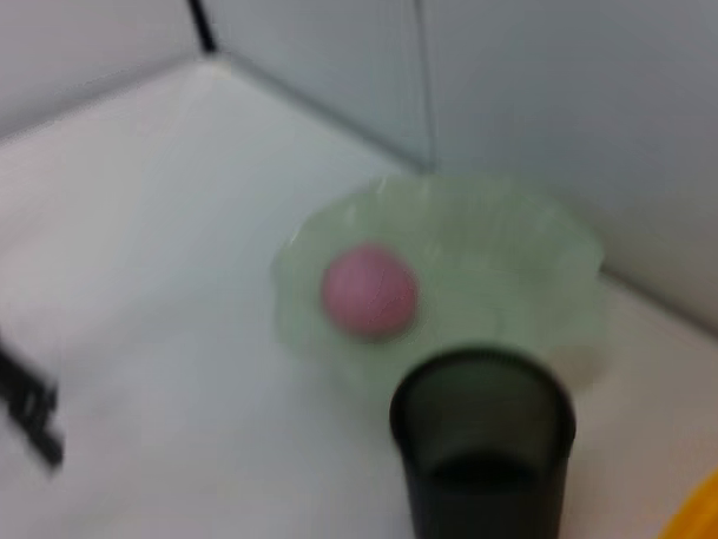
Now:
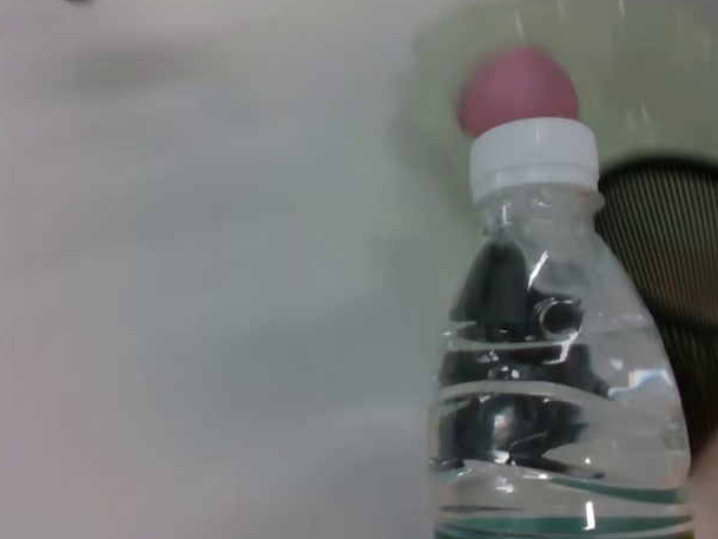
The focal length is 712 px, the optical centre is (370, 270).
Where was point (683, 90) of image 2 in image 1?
[493, 225]
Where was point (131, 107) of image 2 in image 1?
[51, 375]
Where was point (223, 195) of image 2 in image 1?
[143, 435]
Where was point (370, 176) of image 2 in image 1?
[262, 375]
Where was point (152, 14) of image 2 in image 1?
[52, 276]
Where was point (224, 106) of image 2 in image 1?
[129, 347]
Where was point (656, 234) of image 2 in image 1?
[467, 398]
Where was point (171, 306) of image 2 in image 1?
out of view
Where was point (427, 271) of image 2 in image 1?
[323, 453]
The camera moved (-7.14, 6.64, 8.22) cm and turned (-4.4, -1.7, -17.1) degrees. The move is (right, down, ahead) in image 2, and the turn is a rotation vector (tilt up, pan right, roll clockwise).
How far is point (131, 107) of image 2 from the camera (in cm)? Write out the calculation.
Match in image 1: (51, 375)
Lens distortion: small
Corrected for the turn = (51, 375) rotated by (4.4, 1.7, 17.1) degrees = (68, 226)
Disparity in y = 226 - 107 = 119 px
Pixels from centre = 226 - 270 = -44 px
Depth = (focal length * move down - pixels from centre * move ahead) / disparity = (712 * 6.64 - (-44) * 8.22) / 119 = (4727.68 - (-361.68)) / 119 = 5089.36 / 119 = 42.8 cm
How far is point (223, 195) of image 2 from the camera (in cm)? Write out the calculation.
Match in image 1: (143, 435)
Lens distortion: small
Corrected for the turn = (143, 435) rotated by (4.4, 1.7, 17.1) degrees = (139, 309)
Disparity in y = 309 - 195 = 114 px
Pixels from centre = 309 - 270 = 39 px
Depth = (focal length * move down - pixels from centre * move ahead) / disparity = (712 * 6.64 - 39 * 8.22) / 114 = (4727.68 - 320.58) / 114 = 4407.1 / 114 = 38.7 cm
